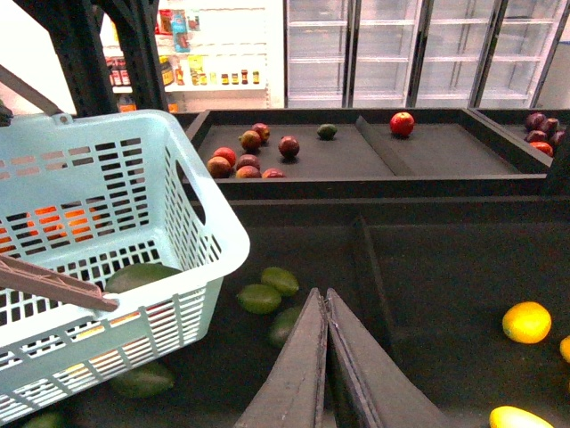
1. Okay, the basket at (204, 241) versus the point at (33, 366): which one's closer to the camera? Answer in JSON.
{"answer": "point at (33, 366)"}
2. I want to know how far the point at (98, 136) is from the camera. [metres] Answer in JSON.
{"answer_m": 0.440}
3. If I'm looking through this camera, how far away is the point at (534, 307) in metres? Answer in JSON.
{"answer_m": 0.600}
